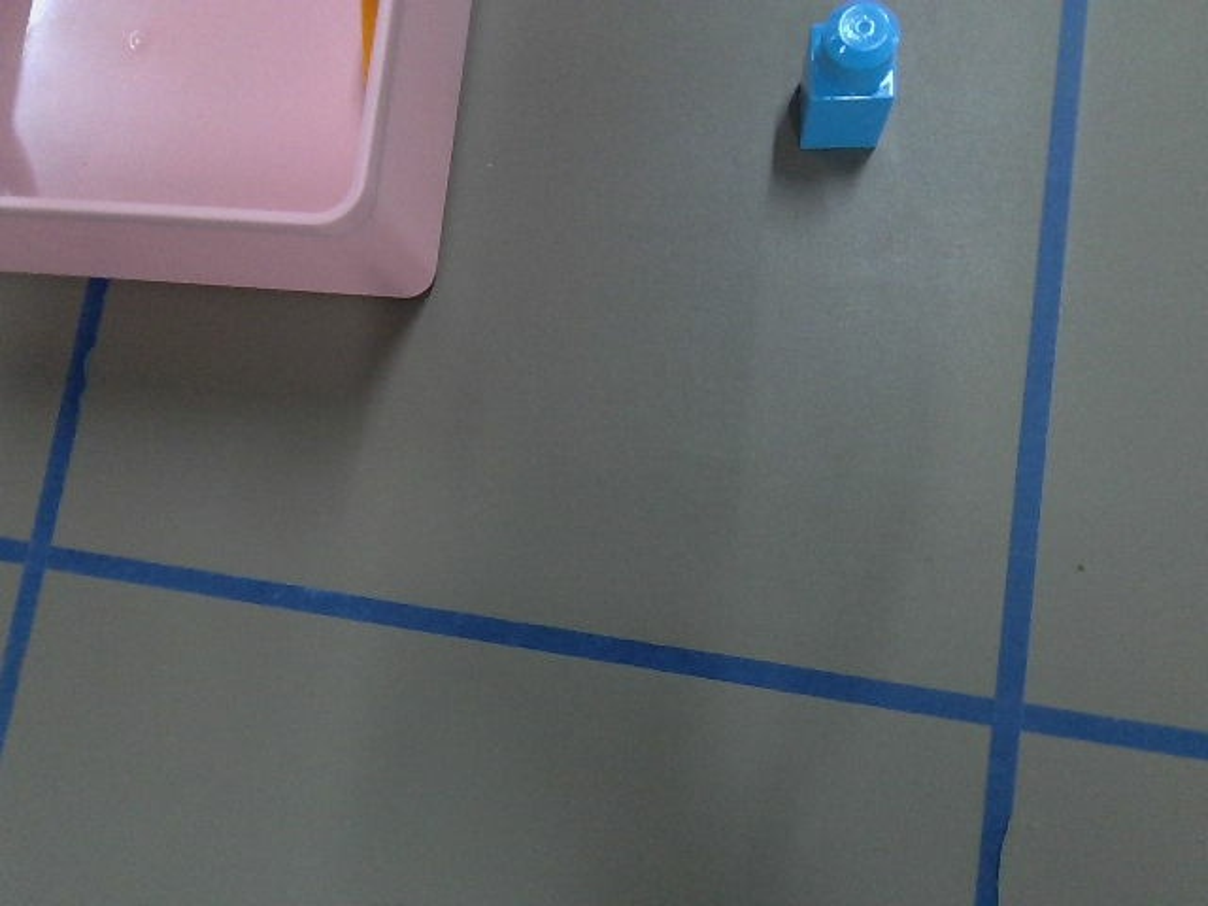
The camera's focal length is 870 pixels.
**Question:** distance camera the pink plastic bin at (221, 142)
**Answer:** 15.2 inches.

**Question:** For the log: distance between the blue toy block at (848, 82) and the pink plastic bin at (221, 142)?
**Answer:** 10.5 inches.

